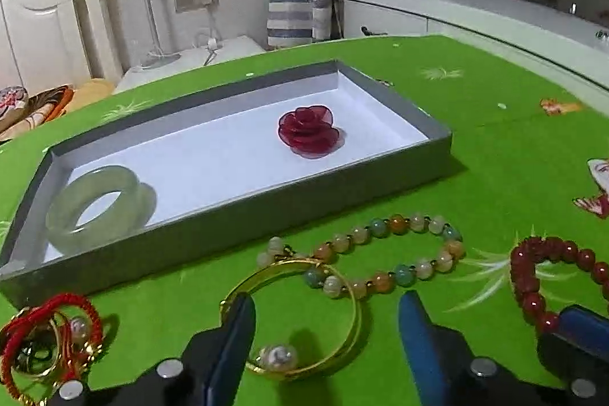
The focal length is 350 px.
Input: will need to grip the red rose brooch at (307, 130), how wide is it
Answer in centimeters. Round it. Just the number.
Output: 4
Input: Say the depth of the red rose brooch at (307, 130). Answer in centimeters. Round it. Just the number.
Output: 24
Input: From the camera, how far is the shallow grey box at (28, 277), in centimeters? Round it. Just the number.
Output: 14
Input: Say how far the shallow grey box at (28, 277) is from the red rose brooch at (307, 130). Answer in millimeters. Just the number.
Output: 202
